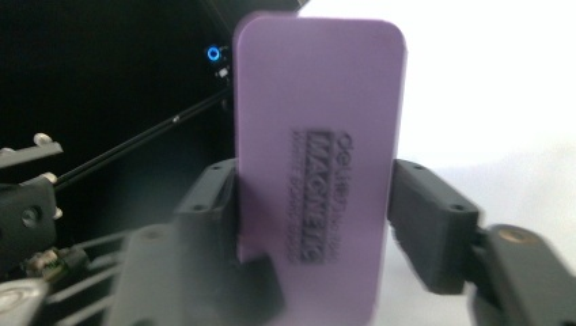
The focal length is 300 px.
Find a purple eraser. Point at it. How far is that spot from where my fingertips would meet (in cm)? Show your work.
Where the fingertips would meet: pixel (310, 180), depth ≈ 11.2 cm
Purple eraser: pixel (318, 65), depth ≈ 7.8 cm
Forward = object depth - fingertip depth = 7.8 - 11.2 = -3.4 cm
Right of the fingertips ≈ -0.1 cm
Down from the fingertips ≈ -3.2 cm
Distance = √(forward² + right² + down²) = √((-3.4)² + (-0.1)² + (-3.2)²) = 4.7 cm
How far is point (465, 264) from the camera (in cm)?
6.8
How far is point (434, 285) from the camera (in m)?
0.071
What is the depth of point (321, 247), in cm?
8.5
